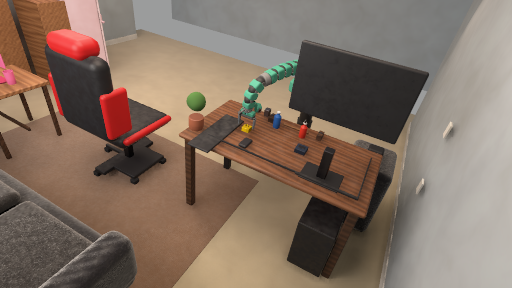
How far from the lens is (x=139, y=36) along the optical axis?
5.912 m

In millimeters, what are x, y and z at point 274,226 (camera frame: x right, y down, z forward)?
(155, 690, 2437)

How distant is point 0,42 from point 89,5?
1.079m

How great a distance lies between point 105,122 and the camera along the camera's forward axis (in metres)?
2.072

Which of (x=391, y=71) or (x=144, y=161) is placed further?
(x=144, y=161)

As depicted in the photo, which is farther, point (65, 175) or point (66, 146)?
point (66, 146)

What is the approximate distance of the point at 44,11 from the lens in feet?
10.809

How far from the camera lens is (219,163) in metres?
2.995

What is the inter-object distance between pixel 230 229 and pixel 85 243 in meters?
1.098

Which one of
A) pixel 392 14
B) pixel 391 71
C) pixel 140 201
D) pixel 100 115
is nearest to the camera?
pixel 391 71

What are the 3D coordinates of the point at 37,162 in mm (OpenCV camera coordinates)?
(-2021, 171, 2695)

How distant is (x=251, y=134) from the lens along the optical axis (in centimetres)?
218.0

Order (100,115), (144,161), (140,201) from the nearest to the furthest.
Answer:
(100,115), (140,201), (144,161)

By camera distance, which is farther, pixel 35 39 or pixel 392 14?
pixel 392 14

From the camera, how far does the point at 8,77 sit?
2.530 m

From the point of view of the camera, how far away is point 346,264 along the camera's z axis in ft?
7.306

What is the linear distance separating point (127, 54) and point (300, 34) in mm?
3346

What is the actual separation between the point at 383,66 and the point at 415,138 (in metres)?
2.217

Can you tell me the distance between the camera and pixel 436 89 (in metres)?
3.186

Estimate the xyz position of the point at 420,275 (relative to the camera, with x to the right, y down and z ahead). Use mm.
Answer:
(825, 659, 1461)

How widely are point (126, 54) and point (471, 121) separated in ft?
16.652

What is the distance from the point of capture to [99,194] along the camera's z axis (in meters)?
2.478

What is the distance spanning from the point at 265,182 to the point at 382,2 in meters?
4.144
